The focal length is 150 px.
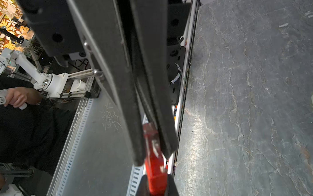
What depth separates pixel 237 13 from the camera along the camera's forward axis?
0.447m

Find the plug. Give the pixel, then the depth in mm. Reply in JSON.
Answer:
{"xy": [155, 178], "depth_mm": 78}

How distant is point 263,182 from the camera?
28.5 centimetres

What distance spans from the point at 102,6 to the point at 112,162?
1.711 ft

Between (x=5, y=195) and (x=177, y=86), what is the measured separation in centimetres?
100.3

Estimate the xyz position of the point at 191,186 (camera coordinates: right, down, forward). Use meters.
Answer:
(0.081, 0.193, 0.350)

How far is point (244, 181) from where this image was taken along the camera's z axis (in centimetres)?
30.0

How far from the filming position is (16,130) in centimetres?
83.6

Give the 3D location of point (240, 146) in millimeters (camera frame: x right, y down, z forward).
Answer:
(181, 97, 326)

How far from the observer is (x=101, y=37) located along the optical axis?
0.204 ft

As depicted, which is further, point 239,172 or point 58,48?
point 239,172

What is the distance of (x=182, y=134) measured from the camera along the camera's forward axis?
0.407 m

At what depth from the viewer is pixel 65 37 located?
94 millimetres

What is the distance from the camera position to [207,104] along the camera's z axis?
400 mm

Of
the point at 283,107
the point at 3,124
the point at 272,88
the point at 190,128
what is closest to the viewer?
the point at 283,107

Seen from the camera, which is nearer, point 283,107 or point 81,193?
point 283,107

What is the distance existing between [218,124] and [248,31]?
0.832 ft

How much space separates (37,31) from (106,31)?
0.054 metres
